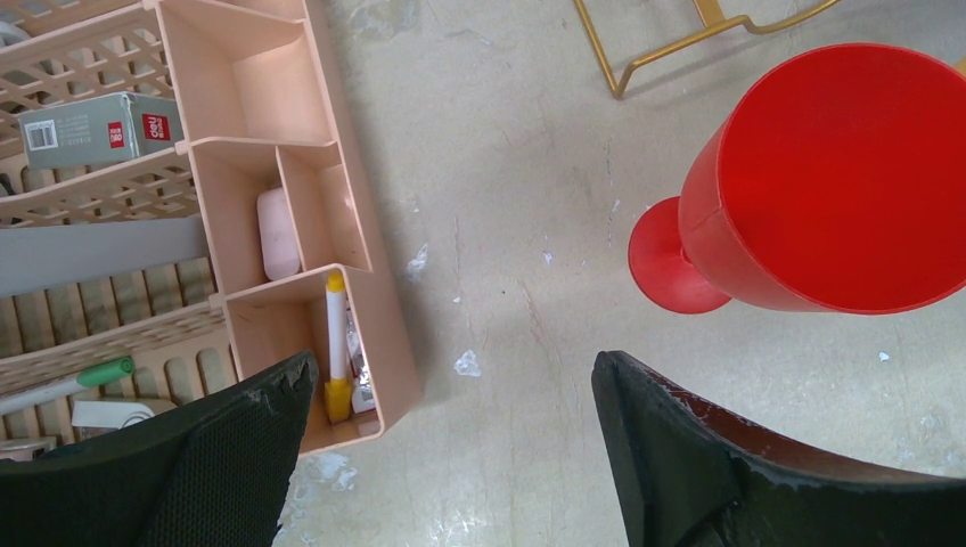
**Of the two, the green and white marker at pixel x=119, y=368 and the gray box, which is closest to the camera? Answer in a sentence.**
Pretty sure it's the gray box.

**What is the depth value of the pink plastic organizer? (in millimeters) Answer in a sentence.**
It's 308 millimeters away.

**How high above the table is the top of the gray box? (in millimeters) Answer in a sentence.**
Its top is 94 millimeters up.

